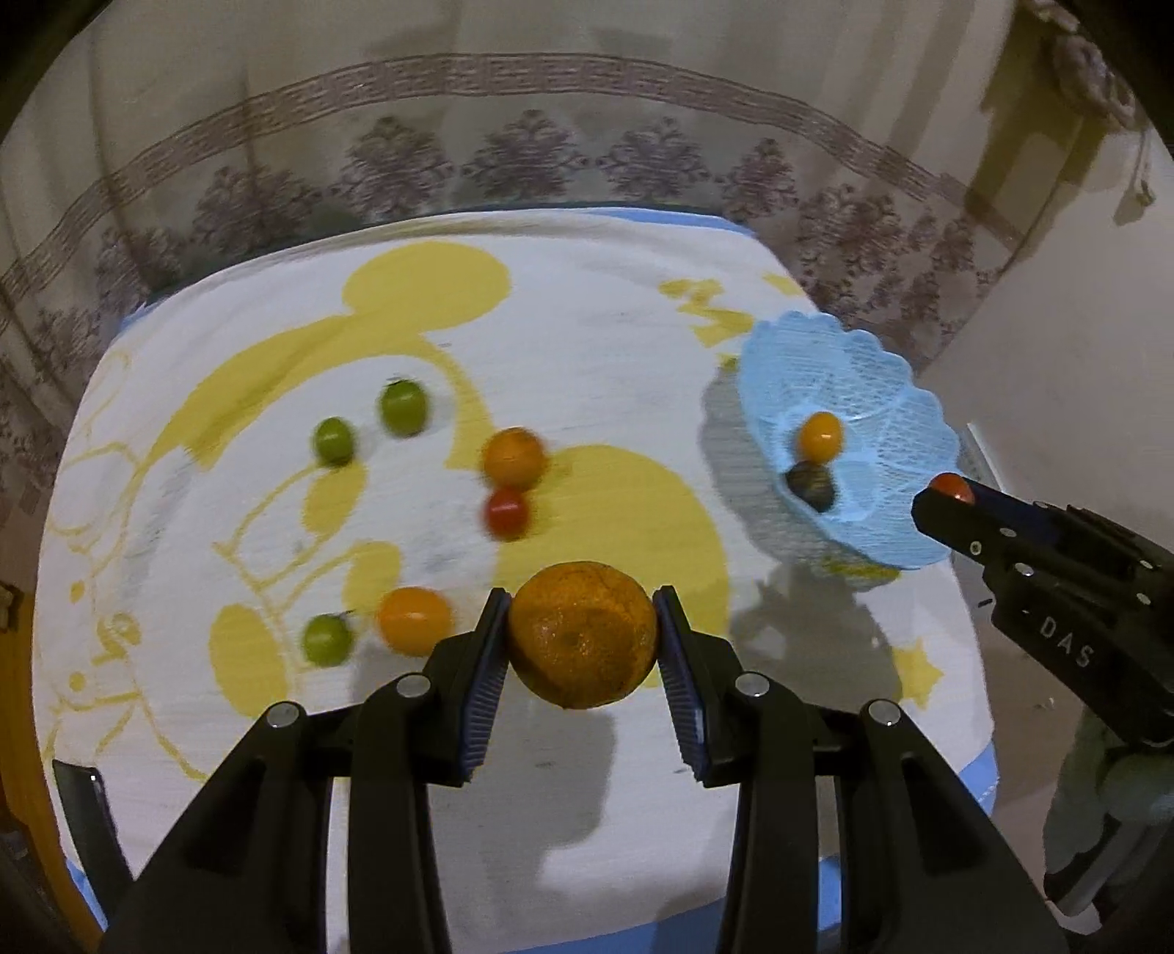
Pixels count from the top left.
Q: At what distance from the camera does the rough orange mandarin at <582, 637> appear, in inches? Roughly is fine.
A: 4 inches.
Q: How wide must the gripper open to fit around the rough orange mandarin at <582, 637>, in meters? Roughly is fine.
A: 0.04 meters.
